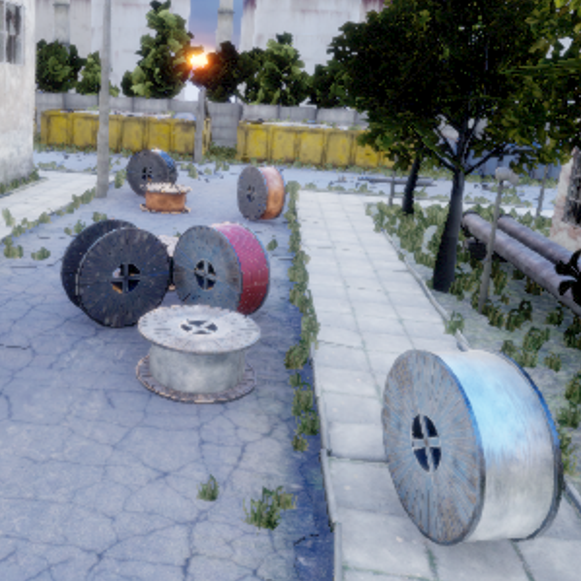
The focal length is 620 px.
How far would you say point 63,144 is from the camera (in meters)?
40.2

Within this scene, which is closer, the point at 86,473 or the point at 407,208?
the point at 86,473

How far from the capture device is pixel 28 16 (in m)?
25.2

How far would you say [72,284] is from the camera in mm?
12265

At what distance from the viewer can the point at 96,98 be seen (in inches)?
1853

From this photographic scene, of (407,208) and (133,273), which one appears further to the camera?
(407,208)

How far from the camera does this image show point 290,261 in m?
18.6

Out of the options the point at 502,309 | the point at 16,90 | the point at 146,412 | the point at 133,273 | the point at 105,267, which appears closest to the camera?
the point at 146,412

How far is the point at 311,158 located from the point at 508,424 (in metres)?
36.2

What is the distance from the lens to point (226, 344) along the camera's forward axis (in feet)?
33.1

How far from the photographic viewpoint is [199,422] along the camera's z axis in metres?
9.47

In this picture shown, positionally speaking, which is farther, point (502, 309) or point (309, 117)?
point (309, 117)

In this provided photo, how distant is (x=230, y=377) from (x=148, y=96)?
4418 cm

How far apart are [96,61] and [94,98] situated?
12.8 m

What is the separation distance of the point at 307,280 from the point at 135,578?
1052 centimetres

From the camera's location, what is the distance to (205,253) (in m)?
12.8

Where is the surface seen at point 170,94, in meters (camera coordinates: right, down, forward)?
(-9.83, -16.07, 48.29)

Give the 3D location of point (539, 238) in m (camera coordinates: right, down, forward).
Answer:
(6.72, -1.62, 18.84)

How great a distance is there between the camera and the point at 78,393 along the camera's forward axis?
9.73 metres

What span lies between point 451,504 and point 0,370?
7.13 meters

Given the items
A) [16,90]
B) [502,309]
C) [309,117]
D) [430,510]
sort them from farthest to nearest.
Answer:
1. [309,117]
2. [16,90]
3. [502,309]
4. [430,510]

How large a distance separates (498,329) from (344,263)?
5262 millimetres

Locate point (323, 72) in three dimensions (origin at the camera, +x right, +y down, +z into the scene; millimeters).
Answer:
(2535, -17953, 50400)
